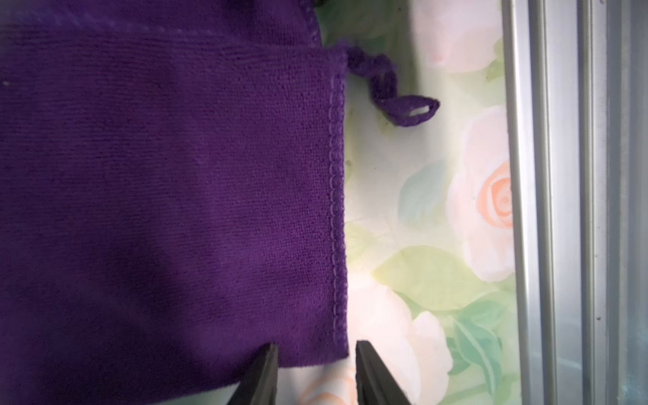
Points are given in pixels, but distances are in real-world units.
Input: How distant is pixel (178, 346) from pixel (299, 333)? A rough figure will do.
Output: Close to 4 cm.
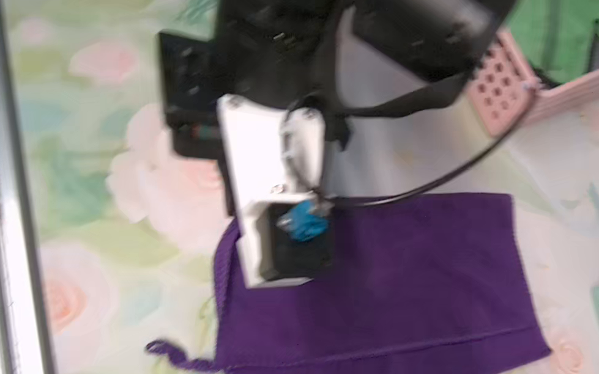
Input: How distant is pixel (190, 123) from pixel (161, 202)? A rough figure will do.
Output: Close to 11 cm.
